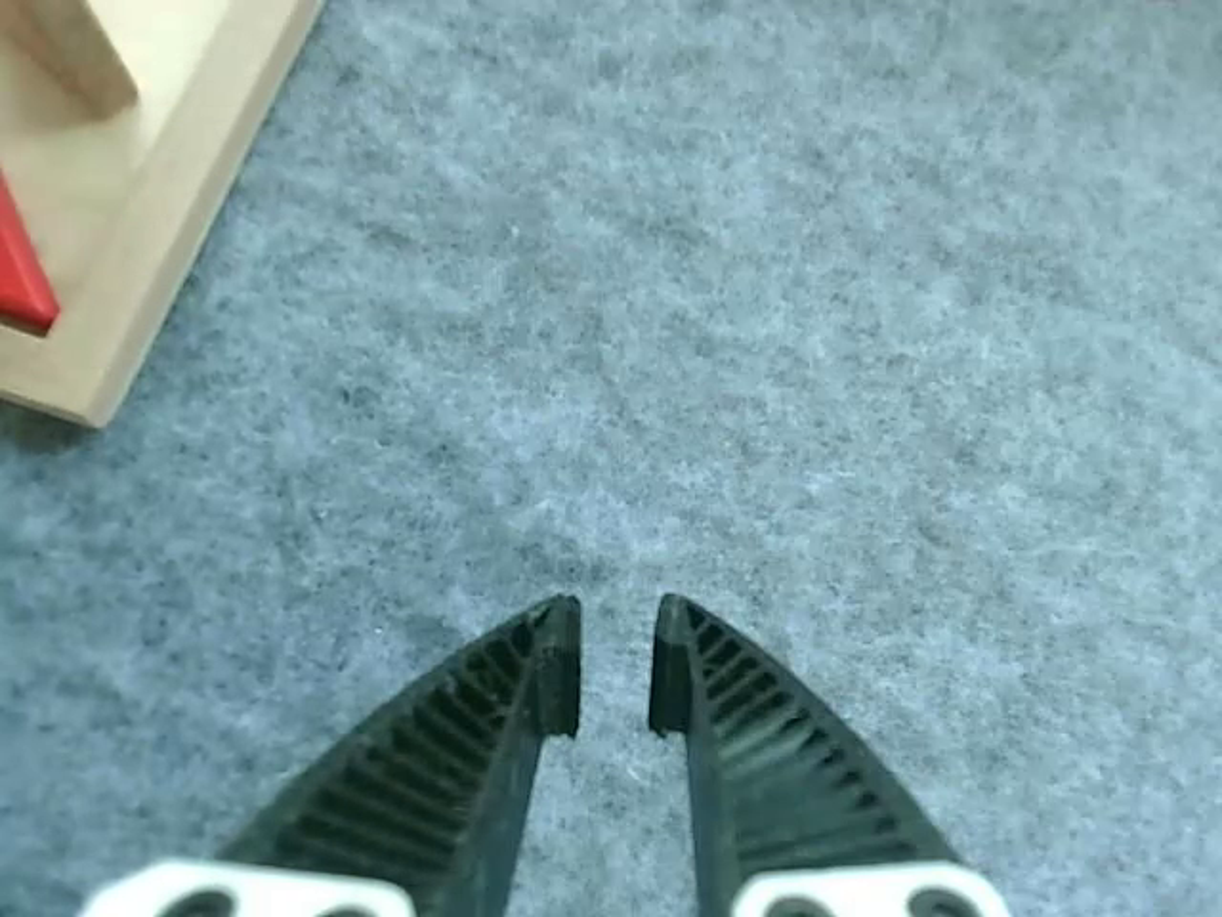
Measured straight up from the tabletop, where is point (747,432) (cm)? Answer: 0.0cm
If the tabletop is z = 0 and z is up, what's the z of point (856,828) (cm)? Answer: 6.5cm
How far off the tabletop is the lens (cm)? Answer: 14.8cm
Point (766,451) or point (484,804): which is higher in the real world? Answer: point (484,804)
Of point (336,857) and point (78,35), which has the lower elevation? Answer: point (78,35)
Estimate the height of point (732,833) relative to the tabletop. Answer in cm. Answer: 6.4cm
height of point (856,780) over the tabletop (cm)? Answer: 6.0cm
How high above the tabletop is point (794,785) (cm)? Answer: 5.9cm
